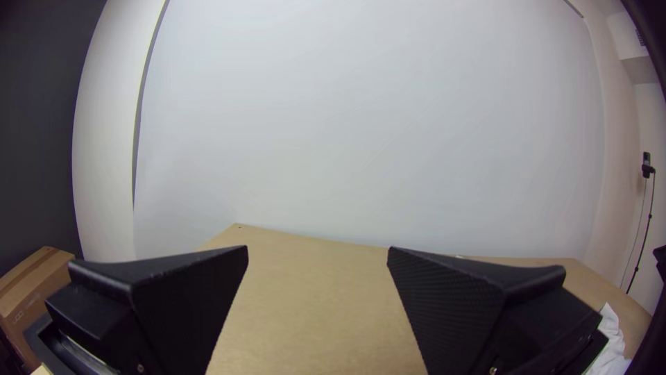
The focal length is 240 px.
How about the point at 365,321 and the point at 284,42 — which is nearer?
the point at 365,321

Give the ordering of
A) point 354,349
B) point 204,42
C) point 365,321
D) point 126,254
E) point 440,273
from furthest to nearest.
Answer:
point 126,254 > point 204,42 > point 365,321 > point 354,349 > point 440,273

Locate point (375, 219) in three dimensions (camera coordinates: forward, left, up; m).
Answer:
(0.570, -0.140, -0.072)

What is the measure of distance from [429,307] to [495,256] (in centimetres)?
71.0

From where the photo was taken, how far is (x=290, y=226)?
0.588 m

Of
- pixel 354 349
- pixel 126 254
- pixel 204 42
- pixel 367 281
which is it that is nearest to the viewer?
pixel 354 349

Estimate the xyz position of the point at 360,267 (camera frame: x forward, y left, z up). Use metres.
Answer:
(0.447, -0.083, -0.150)

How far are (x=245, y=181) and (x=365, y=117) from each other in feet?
1.083

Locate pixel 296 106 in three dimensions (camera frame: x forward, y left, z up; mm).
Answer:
(538, 50, 196)

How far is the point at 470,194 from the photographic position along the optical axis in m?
0.538

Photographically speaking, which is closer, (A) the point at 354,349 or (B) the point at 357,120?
(A) the point at 354,349

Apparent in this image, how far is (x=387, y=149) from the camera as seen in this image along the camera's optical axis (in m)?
0.539

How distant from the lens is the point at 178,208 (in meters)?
0.611

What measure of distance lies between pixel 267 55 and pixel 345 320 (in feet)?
1.913

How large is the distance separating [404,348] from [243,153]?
1.724 ft

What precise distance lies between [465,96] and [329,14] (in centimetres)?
40.4

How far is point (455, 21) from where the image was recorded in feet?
1.494

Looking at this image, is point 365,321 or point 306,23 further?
point 306,23

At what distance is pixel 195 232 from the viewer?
2.022 ft

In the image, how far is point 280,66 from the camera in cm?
52.3

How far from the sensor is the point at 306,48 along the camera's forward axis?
1.675 ft

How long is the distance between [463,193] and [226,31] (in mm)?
765

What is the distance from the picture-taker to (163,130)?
577 millimetres
